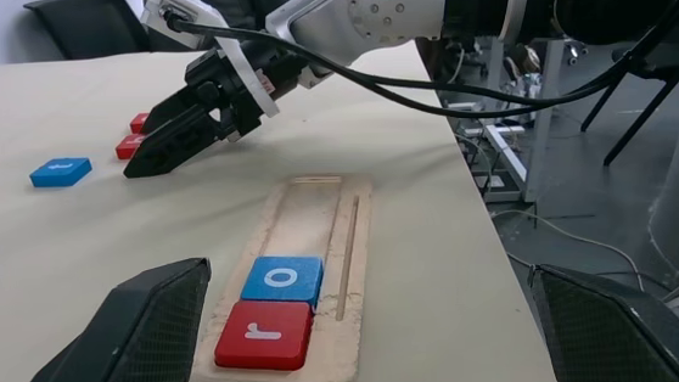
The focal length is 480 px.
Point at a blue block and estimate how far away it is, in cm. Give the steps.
Pixel: (279, 277)
Edge pixels: (250, 275), (320, 282)
Apparent size = √((320 − 250)² + (282 − 275)²) = 70 px
Physical size ≈ 3.0 cm
Depth = focal length × physical size ÷ apparent size = 480 × 3.0 ÷ 70 = 20.6 cm
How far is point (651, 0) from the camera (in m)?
0.249
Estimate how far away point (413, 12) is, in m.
0.297
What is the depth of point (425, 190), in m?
0.295
